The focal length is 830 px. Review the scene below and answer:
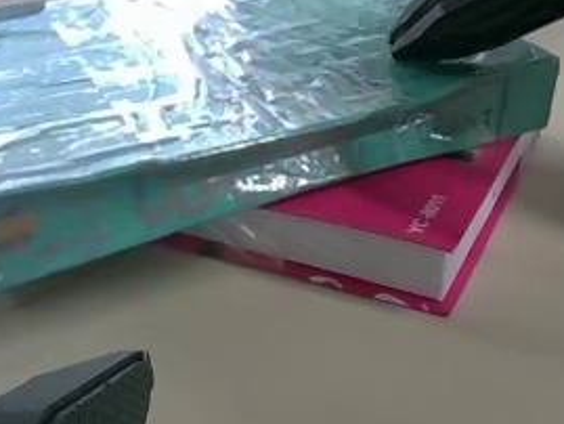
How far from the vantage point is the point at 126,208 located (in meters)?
0.27

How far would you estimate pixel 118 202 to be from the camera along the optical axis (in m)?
0.27

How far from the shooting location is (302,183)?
297 mm

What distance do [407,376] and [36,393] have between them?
0.608 feet

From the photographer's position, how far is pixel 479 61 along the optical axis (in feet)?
1.08

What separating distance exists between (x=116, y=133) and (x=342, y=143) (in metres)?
0.08

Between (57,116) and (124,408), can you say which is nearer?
(124,408)

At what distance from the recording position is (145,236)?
0.28m

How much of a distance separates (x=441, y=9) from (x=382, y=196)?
0.256ft

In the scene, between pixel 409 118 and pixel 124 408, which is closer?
pixel 124 408

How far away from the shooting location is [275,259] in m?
0.30

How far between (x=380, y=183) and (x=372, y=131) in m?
0.02

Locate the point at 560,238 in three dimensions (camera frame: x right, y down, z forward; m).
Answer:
(0.110, 0.010, 0.320)

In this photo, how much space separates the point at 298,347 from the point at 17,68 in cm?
15.8

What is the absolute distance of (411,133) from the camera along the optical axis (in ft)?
1.02

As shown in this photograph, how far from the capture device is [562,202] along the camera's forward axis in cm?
34.2

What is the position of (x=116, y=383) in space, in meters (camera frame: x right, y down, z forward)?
(-0.018, 0.018, 0.089)

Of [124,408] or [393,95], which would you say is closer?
[124,408]

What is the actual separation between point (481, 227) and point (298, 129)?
0.08 m

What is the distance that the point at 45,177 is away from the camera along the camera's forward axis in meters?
0.26

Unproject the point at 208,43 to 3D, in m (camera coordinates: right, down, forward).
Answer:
(-0.029, -0.068, 0.351)
